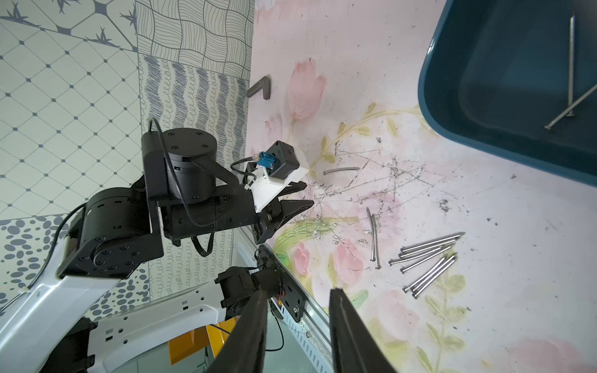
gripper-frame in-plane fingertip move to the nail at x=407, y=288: right 145 millimeters / down 151 millimeters
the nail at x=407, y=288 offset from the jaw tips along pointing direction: 126 millimeters
